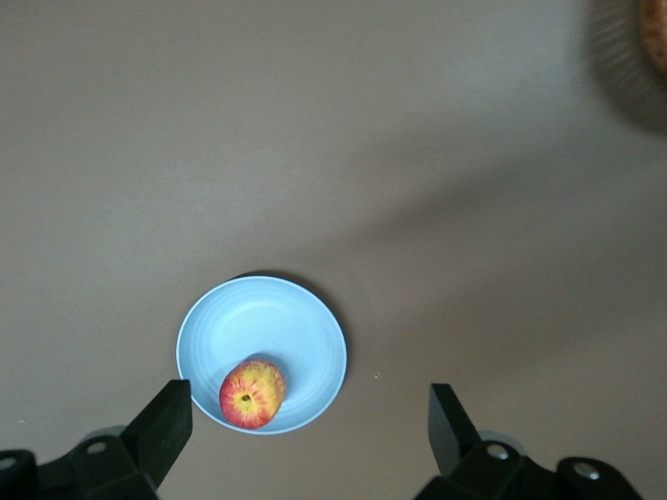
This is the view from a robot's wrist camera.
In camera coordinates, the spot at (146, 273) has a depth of 0.474 metres.
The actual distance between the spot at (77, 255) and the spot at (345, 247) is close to 0.314 metres.
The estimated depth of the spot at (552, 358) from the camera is 0.500 metres.
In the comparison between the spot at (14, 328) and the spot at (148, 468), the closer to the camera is the spot at (148, 468).
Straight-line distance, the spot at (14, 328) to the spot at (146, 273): 0.180 metres.
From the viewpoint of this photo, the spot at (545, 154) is 0.454 metres away.
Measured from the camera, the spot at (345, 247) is 0.471 metres away.
